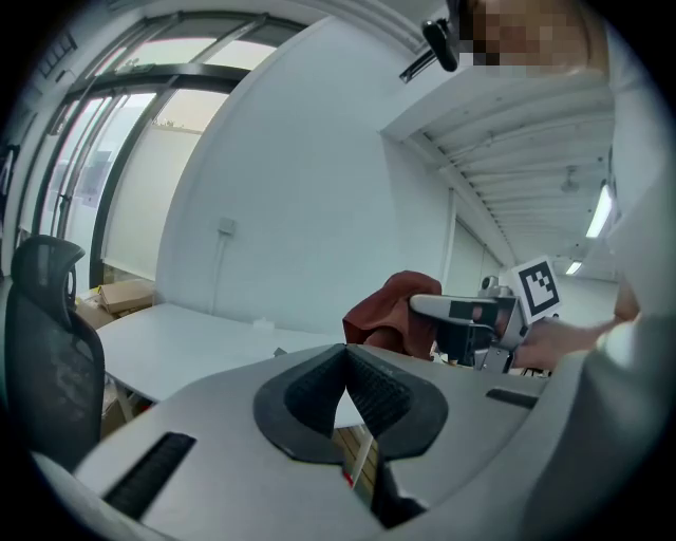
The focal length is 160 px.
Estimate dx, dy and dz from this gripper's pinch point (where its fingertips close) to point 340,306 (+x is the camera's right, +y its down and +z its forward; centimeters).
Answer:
(-0.8, 20.0, 91.8)

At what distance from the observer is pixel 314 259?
3.082 feet

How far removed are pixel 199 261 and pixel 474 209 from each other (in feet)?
9.199

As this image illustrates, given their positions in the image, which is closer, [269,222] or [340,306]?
[269,222]

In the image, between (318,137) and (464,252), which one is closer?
(318,137)

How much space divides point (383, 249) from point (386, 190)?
18.16 inches

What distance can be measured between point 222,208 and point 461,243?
266.0 cm

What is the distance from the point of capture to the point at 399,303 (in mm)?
201

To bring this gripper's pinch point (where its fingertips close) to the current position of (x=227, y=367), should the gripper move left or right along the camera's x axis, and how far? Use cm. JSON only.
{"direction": "left", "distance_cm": 37.8}

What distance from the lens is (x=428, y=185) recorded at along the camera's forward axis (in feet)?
4.395

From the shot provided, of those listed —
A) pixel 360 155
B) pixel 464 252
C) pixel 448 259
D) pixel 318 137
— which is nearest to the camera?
pixel 318 137

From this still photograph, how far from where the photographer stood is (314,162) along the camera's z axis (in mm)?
890

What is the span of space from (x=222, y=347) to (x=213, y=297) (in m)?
0.359

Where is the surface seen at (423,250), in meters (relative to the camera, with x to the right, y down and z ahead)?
(0.748, -0.160, 1.347)

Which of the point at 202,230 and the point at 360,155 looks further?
the point at 360,155

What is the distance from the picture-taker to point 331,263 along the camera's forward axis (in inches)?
38.71

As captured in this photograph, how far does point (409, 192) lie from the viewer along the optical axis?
1.231 metres

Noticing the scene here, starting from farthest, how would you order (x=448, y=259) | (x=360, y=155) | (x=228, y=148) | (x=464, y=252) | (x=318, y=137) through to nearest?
(x=464, y=252) > (x=448, y=259) > (x=360, y=155) > (x=318, y=137) > (x=228, y=148)

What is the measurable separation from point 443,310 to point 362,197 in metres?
1.039

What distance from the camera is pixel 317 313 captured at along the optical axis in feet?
3.145

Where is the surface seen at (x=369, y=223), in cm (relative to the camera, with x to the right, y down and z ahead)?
(20.0, -31.6, 108.2)

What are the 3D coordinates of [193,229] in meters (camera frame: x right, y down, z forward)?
(-0.776, -0.205, 0.653)

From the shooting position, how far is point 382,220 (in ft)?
3.710

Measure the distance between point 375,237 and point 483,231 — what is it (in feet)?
7.632

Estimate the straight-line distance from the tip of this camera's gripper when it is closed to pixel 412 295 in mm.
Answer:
126

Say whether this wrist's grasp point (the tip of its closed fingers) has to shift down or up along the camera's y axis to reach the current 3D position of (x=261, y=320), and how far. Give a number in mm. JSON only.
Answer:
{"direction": "down", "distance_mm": 201}

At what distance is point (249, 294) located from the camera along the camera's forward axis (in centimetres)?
80.4
